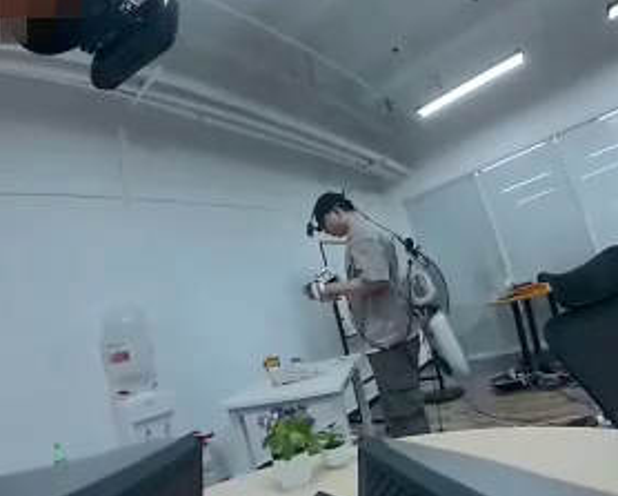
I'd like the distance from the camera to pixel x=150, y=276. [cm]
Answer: Its depth is about 206.8 cm.
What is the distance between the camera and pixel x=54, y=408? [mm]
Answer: Approximately 1393 mm.
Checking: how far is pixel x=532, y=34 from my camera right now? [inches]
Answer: 134.3 in from the camera.
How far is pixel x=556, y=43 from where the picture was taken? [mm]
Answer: Somewhere near 3381 mm.
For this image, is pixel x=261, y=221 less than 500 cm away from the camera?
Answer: yep
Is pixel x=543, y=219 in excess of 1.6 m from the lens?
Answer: yep
